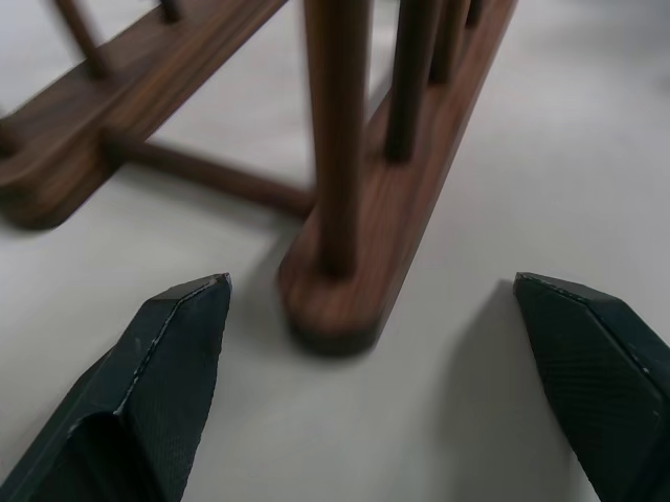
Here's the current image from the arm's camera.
i need the depth for the spot at pixel (211, 52)
I need it in centimeters.
Approx. 16.2 centimetres
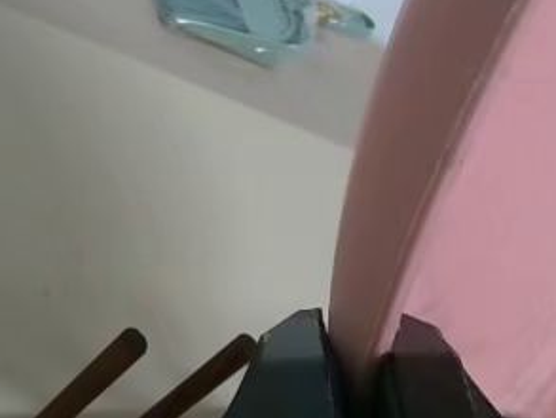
i need the depth for the spot at pixel (431, 361)
I need it in centimeters.
Approx. 7.7 centimetres
